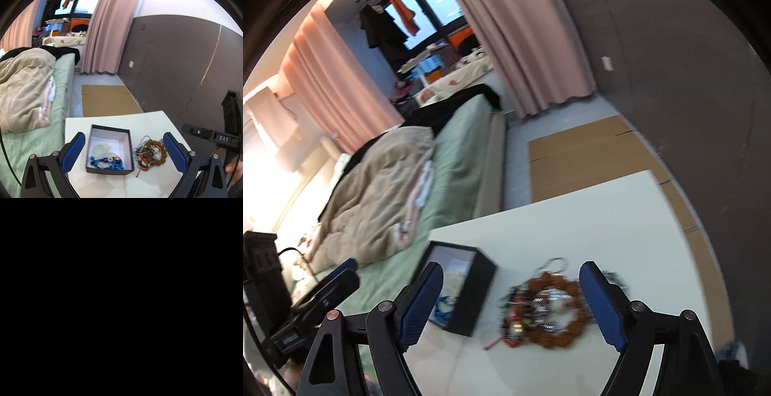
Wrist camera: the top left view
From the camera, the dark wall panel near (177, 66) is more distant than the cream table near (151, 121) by thirteen inches.
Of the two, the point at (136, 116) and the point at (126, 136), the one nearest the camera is the point at (126, 136).
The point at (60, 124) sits eleven inches from the camera.
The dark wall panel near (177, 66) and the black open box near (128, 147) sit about thirty-one inches from each other.
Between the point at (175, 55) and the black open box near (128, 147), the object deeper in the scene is the point at (175, 55).
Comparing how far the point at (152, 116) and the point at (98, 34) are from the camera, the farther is the point at (98, 34).
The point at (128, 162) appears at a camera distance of eight inches.
